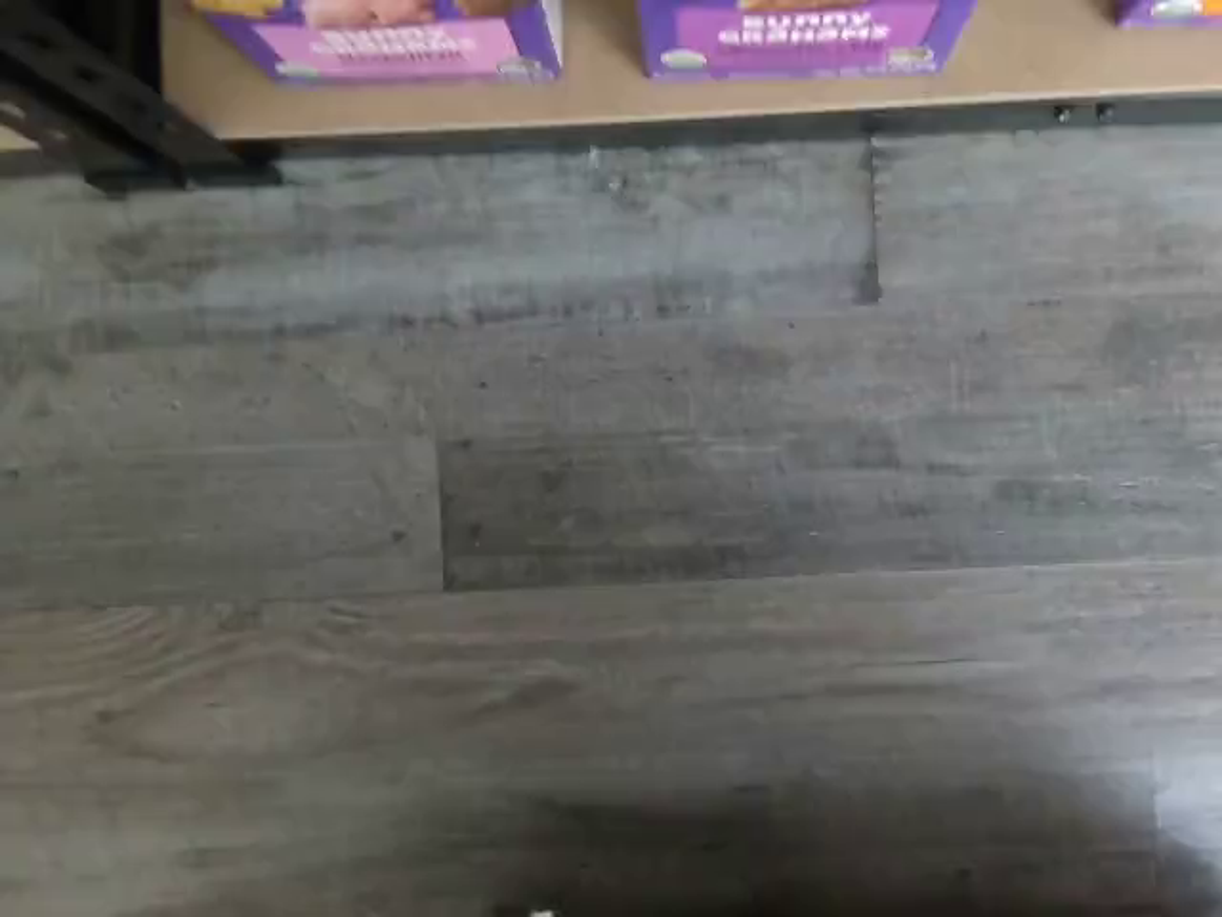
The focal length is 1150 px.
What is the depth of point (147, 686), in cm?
63.6
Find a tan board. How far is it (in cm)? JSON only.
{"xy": [1028, 48], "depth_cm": 54.5}
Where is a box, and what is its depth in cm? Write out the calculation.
Location: (697, 39)
Opposite edges: (644, 40), (957, 40)
Apparent span = 957 - 644 = 313 px
Physical span ≈ 13.7 cm
Depth = focal length × physical span / apparent span = 1150 × 13.7 / 313 = 50.3 cm
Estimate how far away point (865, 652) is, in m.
0.608
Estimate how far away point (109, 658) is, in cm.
63.7
